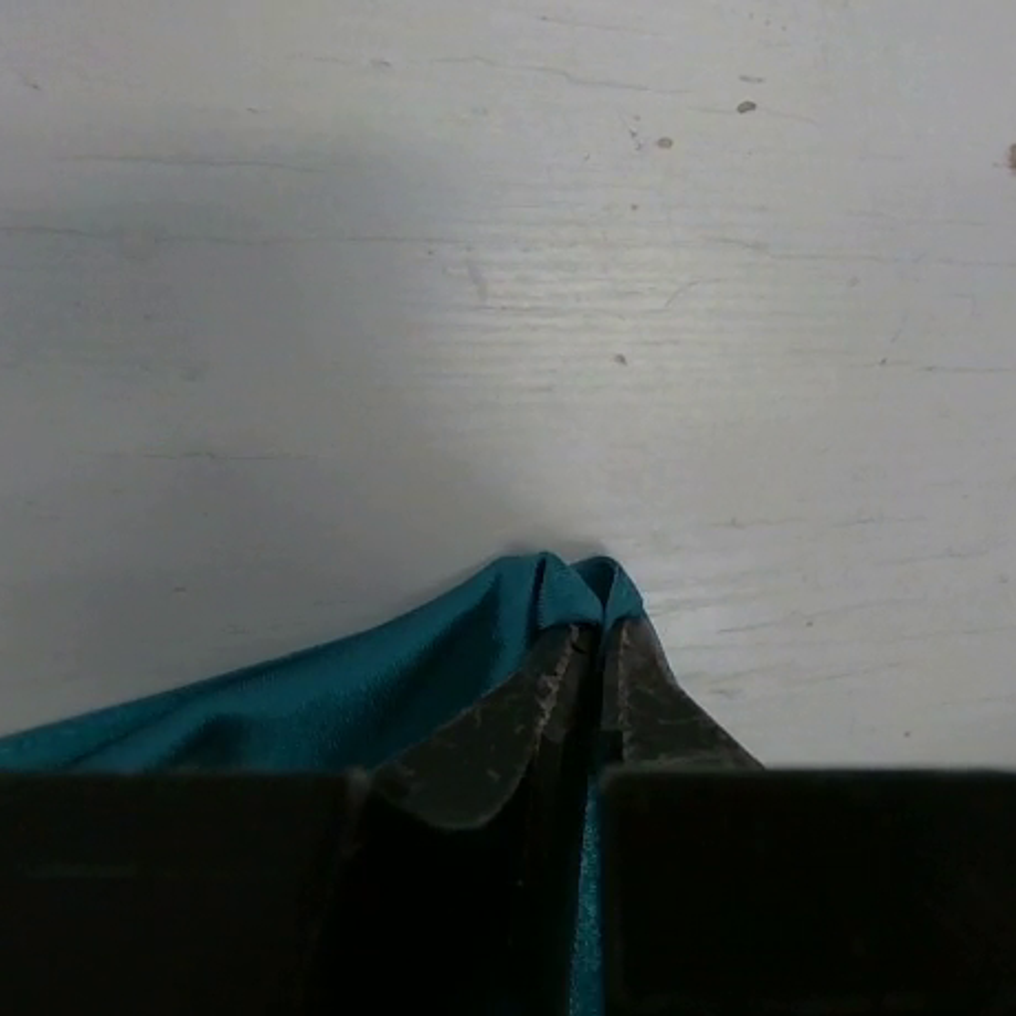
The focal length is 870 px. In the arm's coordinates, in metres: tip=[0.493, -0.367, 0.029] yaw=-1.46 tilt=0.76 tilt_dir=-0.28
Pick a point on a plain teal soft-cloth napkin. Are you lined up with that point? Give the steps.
Plain teal soft-cloth napkin: at (210, 729)
Going straight down, the gripper lands at: (601, 636)
Gap right in the picture ≈ -0.063 m
Gap up in the picture ≈ -0.010 m
Picture right, in the arm's axes = (cos(yaw), sin(yaw)) = (cos(-1.46), sin(-1.46)) = (0.111, -0.994)
Picture up, in the arm's axes = (-sin(yaw), cos(yaw)) = (0.994, 0.111)
Move = gap right × picture right + gap up × picture up = -0.063 × (0.111, -0.994) + (-0.010) × (0.994, 0.111) = (-0.017, 0.062) m
New position = tip + move = (0.493, -0.367) + (-0.017, 0.062) = (0.476, -0.305) m
Length of the move = √((-0.017)² + 0.062²) = 0.064 m
Lined up (within 0.02 m)? 0.064 ≥ 0.02, so no
